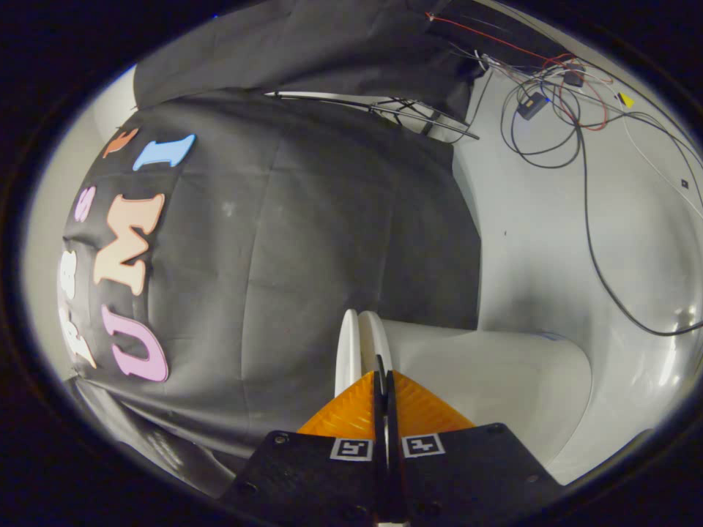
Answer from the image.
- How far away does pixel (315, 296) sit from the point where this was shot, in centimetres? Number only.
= 50.0
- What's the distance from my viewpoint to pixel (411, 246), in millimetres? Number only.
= 506
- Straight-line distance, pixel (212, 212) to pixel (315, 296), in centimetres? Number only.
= 35.5
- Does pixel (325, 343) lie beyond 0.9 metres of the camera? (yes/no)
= no
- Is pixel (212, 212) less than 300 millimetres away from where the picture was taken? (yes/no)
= no
